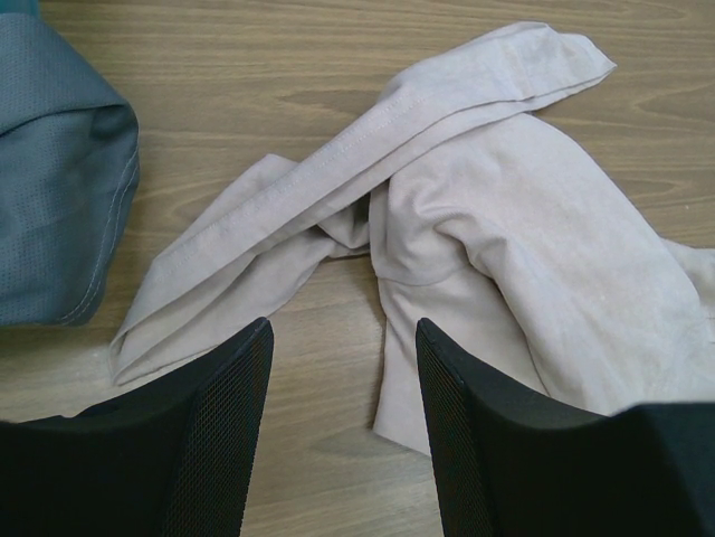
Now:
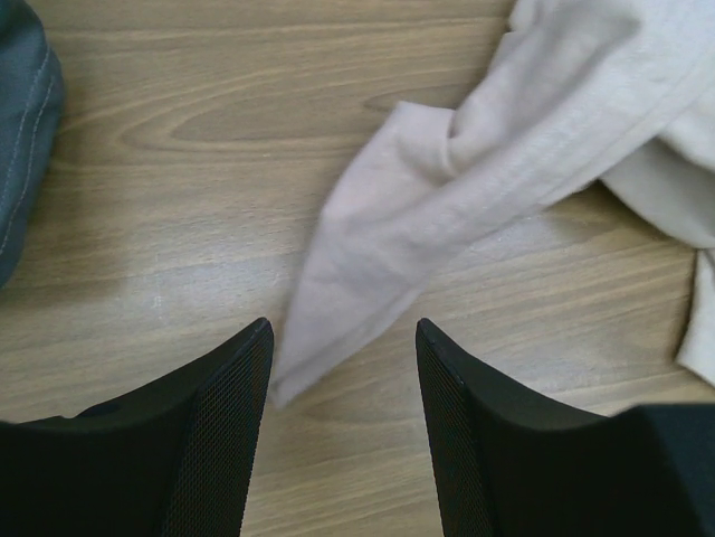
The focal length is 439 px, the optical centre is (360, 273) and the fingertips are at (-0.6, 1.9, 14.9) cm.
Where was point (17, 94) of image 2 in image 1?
[114, 175]
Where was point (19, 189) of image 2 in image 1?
[109, 246]
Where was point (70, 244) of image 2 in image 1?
[124, 294]
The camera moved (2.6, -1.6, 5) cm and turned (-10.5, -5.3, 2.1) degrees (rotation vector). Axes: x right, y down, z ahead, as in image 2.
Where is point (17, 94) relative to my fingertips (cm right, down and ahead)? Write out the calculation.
In image 1: (114, 175)
Lens distortion: small
With the camera's turn undone = (114, 175) rotated by (10.5, 5.3, -2.1) degrees = (148, 102)
Parallax in x = 148 - 17 = 131 px
Pixels from centre = 148 - 360 = -212 px
Depth = (focal length · move right - pixels from centre · move ahead) / parallax = (439 · 2.6 - (-212) · 5) / 131 = (1141.4 - (-1060)) / 131 = 2201.4 / 131 = 16.8 cm
Right of the camera ≈ -13.3 cm
Down from the camera ≈ -6.9 cm
Offset = (right, down, depth) - fingertips = (-13.3, -6.9, 16.8) - (-0.6, 1.9, 14.9) = (-12.7, -8.8, 1.9) cm
Is that point where the fingertips would close? no
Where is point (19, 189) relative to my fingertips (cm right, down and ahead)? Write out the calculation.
In image 1: (109, 246)
Lens distortion: small
With the camera's turn undone = (109, 246) rotated by (10.5, 5.3, -2.1) degrees = (153, 175)
Parallax in x = 153 - 19 = 134 px
Pixels from centre = 153 - 360 = -207 px
Depth = (focal length · move right - pixels from centre · move ahead) / parallax = (439 · 2.6 - (-207) · 5) / 134 = (1141.4 - (-1035)) / 134 = 2176.4 / 134 = 16.2 cm
Right of the camera ≈ -12.8 cm
Down from the camera ≈ -3.2 cm
Offset = (right, down, depth) - fingertips = (-12.8, -3.2, 16.2) - (-0.6, 1.9, 14.9) = (-12.2, -5.1, 1.3) cm
Is that point where the fingertips would close? no
